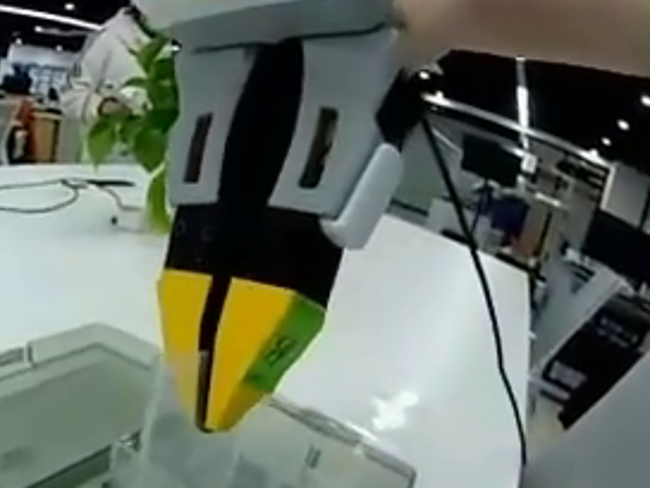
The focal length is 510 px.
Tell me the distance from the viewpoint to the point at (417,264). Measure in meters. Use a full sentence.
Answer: The point at (417,264) lies at roughly 1.11 m from the camera.
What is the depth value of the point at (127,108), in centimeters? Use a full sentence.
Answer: From the viewpoint of this photo, the point at (127,108) is 69 cm away.
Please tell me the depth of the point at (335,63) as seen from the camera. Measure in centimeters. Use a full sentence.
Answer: The point at (335,63) lies at roughly 15 cm from the camera.
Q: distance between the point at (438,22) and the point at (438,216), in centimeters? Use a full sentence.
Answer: Taking depth into account, the point at (438,22) and the point at (438,216) are 523 cm apart.
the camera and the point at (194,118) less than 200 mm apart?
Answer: yep
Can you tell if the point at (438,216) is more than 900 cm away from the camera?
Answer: nope
